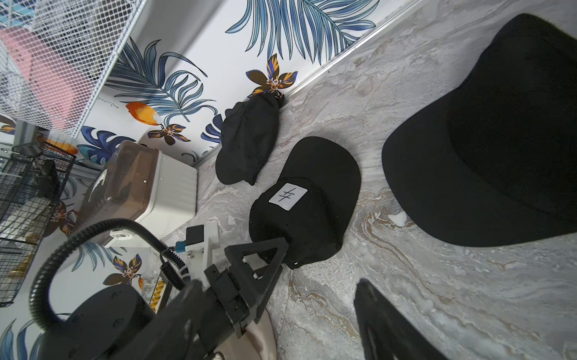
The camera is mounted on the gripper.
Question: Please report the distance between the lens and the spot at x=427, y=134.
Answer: Depth: 27 cm.

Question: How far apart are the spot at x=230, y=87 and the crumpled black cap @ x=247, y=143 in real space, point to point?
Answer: 17 cm

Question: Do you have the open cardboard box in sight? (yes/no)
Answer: no

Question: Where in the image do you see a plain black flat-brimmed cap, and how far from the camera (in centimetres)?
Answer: x=501, y=139, 20 cm

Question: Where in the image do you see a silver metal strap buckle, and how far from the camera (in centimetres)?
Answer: No silver metal strap buckle in view, so I can't say.

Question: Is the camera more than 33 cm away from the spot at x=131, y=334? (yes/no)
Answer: no

